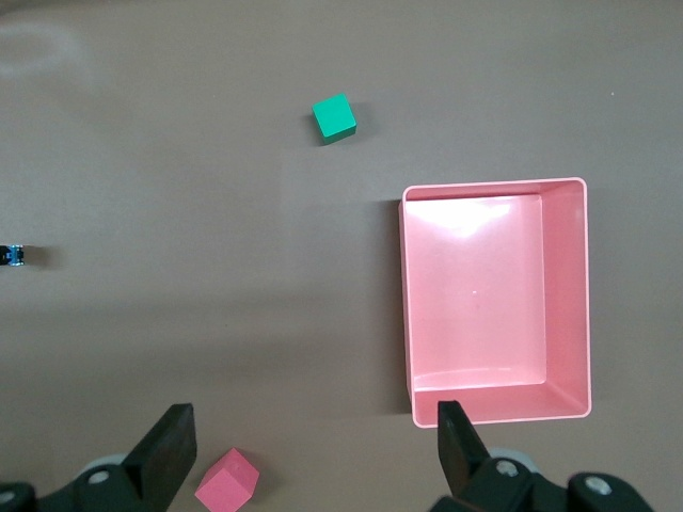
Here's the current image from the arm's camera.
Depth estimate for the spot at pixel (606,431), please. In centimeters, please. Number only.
65.7
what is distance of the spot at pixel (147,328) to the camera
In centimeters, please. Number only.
64.0
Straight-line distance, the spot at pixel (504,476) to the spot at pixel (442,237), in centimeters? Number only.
55.5
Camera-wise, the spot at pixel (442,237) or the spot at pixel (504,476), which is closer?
spot at pixel (504,476)
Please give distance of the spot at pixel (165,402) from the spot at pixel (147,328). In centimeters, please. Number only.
12.2
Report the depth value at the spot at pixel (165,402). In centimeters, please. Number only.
64.7
